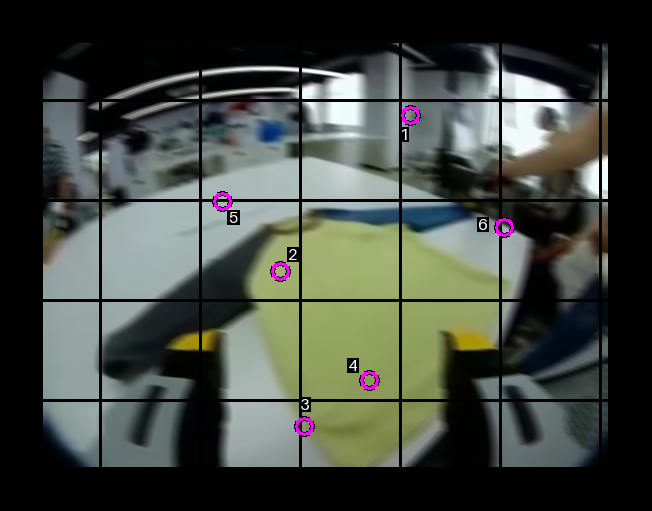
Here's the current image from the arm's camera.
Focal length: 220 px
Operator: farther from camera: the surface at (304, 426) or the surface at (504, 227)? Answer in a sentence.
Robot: The surface at (504, 227) is further.
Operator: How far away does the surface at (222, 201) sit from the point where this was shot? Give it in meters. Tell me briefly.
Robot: About 0.608 m from the camera.
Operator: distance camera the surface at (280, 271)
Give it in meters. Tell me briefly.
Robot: 0.334 m.
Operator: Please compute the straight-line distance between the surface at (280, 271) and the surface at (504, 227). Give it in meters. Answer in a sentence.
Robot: I'd say 0.609 m.
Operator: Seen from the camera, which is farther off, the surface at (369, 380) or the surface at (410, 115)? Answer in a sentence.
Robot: I think the surface at (410, 115).
